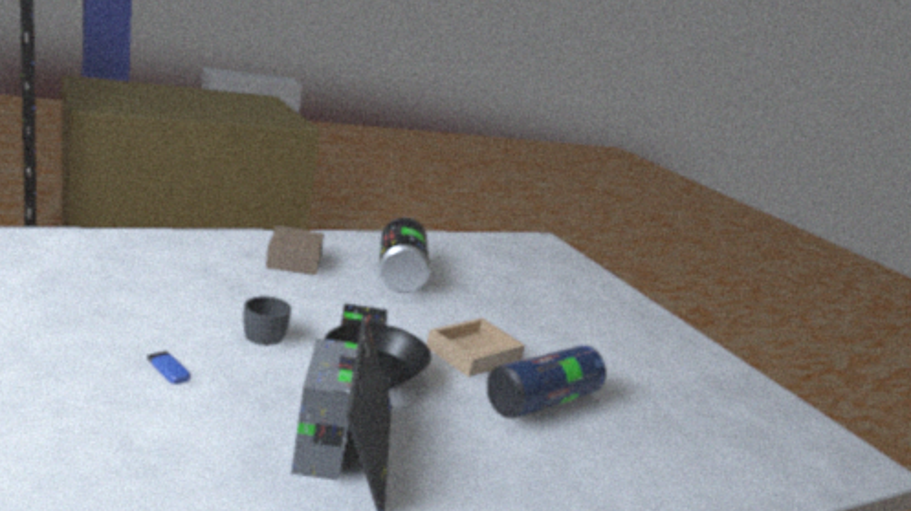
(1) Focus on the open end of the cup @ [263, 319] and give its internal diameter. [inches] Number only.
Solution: 1.8
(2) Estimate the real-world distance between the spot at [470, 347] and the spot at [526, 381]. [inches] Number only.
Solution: 5.7
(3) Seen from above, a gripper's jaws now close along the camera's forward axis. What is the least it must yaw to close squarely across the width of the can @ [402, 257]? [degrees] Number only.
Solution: 86
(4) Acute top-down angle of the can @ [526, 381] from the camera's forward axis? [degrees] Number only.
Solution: 46
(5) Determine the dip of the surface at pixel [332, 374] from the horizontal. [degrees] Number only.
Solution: 0
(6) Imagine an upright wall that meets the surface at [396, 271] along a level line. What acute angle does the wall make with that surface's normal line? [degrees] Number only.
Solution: 90
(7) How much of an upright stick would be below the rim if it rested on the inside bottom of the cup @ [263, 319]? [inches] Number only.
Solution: 1.3
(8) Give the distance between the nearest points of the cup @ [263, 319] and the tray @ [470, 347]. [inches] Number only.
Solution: 6.1
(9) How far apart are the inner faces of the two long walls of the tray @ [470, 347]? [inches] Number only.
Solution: 2.4
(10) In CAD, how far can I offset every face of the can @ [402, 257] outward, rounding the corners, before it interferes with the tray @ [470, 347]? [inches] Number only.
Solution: 4.1
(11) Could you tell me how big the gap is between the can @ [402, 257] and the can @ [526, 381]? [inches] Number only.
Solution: 8.7
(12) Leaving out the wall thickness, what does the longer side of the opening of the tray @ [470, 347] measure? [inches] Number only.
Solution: 2.9
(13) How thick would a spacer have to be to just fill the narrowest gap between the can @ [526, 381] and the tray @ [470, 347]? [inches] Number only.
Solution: 1.6
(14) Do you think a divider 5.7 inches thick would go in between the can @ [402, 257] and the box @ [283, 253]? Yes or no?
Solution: no
